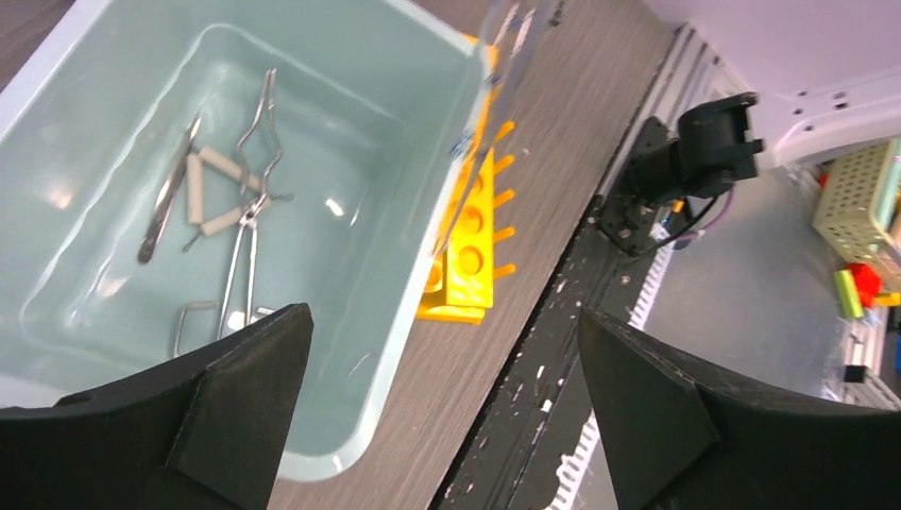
Query: Please say if the pale teal tub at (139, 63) is on the left or right of the tool. Answer in a sentence.
Result: To bring the tool in line with the pale teal tub, nudge it left.
Query: How far forward, along the gripper's axis, is the pale teal tub from the tips of the jaws? Answer in a sentence.
Result: The forward offset of the pale teal tub from the gripper's fingertips along the approach axis is 186 millimetres.
